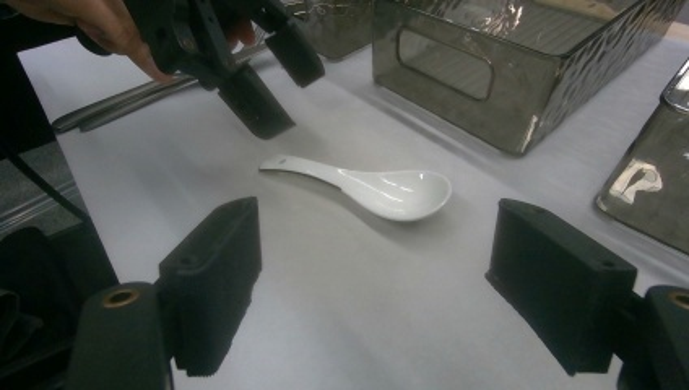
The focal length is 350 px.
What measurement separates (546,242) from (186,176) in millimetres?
242

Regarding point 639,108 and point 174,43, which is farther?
point 639,108

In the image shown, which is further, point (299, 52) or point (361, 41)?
point (361, 41)

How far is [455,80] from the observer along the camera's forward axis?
247mm

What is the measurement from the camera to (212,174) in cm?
25.7

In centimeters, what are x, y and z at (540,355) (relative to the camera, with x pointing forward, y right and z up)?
(16.3, 9.2, -7.5)

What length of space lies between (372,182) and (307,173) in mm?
46

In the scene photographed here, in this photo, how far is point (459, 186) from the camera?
0.771 ft

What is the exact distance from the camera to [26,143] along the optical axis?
1330 mm

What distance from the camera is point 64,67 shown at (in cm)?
37.9

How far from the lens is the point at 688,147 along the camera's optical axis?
159 millimetres

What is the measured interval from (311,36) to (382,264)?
25.5 cm

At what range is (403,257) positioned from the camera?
202mm

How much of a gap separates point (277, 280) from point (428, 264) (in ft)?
0.28

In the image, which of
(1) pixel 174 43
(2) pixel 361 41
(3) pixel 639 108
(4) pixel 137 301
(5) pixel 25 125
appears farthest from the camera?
(5) pixel 25 125

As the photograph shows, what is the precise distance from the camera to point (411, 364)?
164mm

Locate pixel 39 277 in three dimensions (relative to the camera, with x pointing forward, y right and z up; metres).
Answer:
(0.261, -0.227, -0.061)
